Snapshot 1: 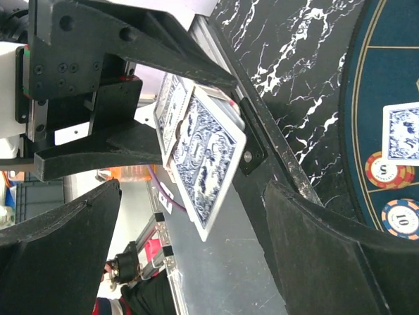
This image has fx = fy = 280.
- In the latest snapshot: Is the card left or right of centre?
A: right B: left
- A
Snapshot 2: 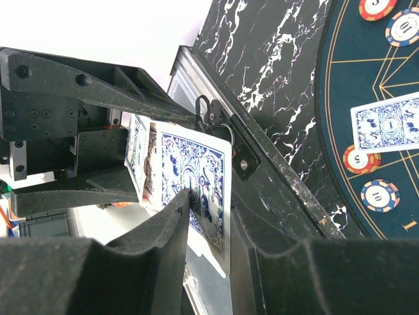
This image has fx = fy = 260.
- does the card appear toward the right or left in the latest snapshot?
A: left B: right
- B
